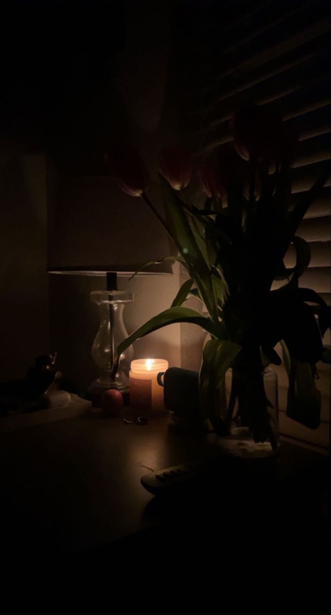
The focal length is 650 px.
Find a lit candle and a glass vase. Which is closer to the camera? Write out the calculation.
Lit candle: at (147, 385), depth ≈ 134.5 cm
Glass vase: at (247, 416), depth ≈ 102.1 cm
Depths: 102.1 < 134.5
Answer: glass vase
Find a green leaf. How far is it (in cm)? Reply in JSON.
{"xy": [189, 246], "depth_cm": 111.8}
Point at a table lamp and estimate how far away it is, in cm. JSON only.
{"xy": [104, 254], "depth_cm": 131.9}
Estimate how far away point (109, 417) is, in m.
1.351
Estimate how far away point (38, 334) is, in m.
1.831
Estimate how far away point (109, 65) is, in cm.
170.3
